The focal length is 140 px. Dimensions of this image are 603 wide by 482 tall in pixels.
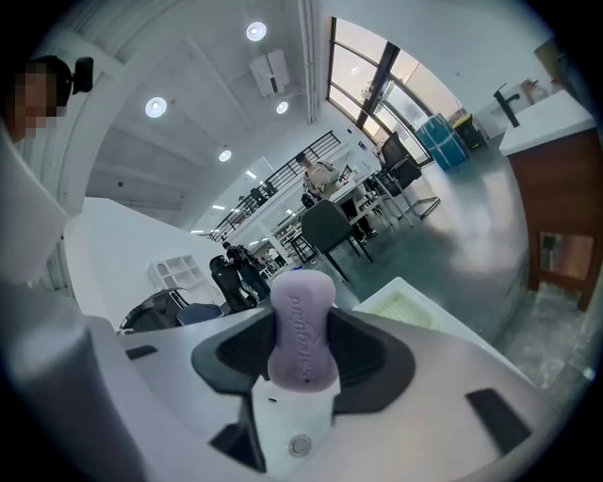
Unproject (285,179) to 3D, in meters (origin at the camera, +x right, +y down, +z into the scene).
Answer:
(-0.653, -2.375, 5.477)

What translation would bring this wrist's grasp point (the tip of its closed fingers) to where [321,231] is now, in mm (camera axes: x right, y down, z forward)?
(177, -112, 1108)

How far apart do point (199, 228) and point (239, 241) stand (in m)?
2.485

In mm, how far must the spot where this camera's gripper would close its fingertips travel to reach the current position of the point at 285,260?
5188

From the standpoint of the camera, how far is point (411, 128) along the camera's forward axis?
244.8 centimetres

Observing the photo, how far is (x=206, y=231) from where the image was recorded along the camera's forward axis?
6423 mm

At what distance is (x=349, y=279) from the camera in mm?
1371

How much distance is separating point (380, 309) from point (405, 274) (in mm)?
864

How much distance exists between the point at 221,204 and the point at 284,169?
3299 millimetres

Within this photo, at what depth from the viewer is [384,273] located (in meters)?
1.026

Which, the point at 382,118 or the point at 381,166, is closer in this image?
the point at 382,118

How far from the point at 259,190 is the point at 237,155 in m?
1.803

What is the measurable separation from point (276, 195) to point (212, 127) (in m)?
3.401

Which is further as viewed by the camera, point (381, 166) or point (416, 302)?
point (381, 166)

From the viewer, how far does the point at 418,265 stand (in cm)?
79.8

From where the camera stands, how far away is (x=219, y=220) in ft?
21.024

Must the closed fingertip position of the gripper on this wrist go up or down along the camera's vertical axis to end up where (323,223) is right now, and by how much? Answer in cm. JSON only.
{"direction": "up", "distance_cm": 17.5}

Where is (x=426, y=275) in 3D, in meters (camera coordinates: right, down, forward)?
(0.755, 0.228, 0.685)

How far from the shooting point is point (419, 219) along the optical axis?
1.256 m

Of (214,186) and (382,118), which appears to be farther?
(214,186)

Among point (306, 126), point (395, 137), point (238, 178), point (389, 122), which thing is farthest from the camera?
point (238, 178)

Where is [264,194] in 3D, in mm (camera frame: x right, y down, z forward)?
(-1581, -1823, 5684)

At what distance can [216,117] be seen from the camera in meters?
3.349

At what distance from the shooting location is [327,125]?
488.9cm

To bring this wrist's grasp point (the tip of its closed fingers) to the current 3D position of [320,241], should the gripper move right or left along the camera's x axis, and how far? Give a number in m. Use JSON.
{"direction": "right", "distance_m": 0.172}

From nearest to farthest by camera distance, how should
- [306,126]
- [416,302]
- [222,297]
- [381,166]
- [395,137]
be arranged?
[416,302], [395,137], [222,297], [381,166], [306,126]

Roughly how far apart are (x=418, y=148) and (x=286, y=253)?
5.310m
